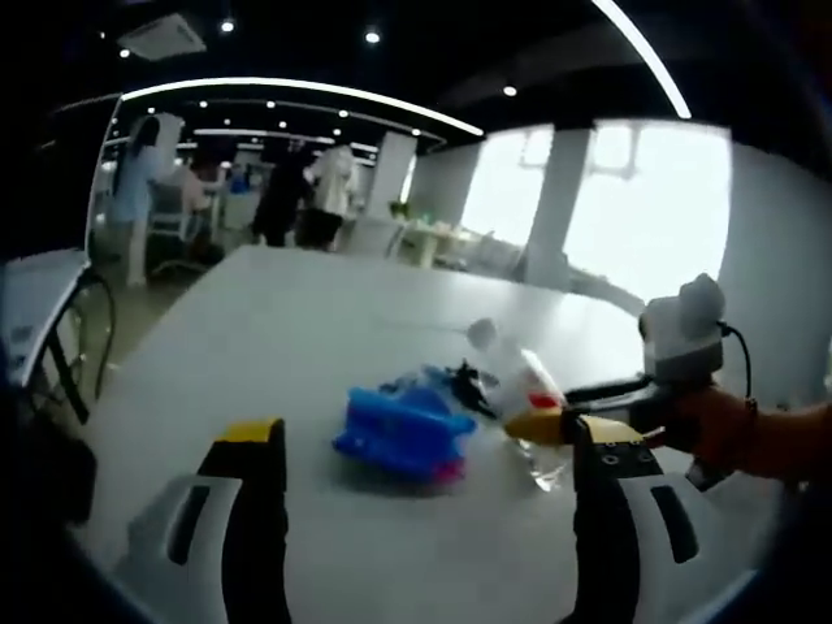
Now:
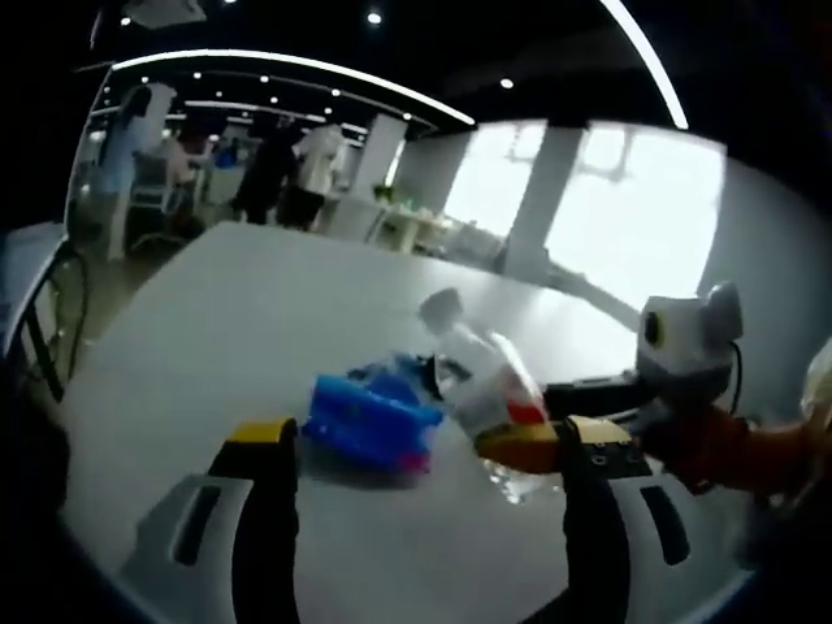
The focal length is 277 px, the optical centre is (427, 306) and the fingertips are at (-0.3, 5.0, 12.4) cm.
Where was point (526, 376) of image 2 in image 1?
[550, 381]
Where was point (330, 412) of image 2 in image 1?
[365, 427]
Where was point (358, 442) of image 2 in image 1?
[392, 454]
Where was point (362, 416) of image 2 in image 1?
[395, 429]
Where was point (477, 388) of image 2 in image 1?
[503, 394]
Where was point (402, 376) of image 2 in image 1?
[432, 388]
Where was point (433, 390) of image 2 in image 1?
[466, 401]
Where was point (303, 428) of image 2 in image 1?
[334, 442]
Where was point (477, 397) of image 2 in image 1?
[504, 403]
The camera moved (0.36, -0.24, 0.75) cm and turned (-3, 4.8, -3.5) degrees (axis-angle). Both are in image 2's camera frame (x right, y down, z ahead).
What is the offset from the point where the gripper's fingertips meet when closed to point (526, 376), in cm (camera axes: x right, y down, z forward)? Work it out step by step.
In image 1: (550, 381)
Lens distortion: too large to triangulate
Depth by eye ~ 16.6 cm
Right of the camera ~ 6.4 cm
Down from the camera ~ 4.5 cm
Offset = (right, down, depth) - fingertips = (6.4, 4.5, 16.6) - (-0.3, 5.0, 12.4) = (6.7, -0.5, 4.2) cm
If I closed now, would that point be between the fingertips? no
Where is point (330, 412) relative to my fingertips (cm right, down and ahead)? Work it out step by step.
In image 1: (365, 427)
Lens distortion: small
With the camera's turn undone = (365, 427) rotated by (3, -4.8, 3.5) degrees = (335, 408)
Shift in x = 335 - 330 = 5 px, too small to triangulate
Depth by eye ~ 22.8 cm
Right of the camera ~ -8.8 cm
Down from the camera ~ 9.7 cm
Offset = (right, down, depth) - fingertips = (-8.8, 9.7, 22.8) - (-0.3, 5.0, 12.4) = (-8.5, 4.7, 10.4) cm
If I closed now, would that point be between the fingertips? no
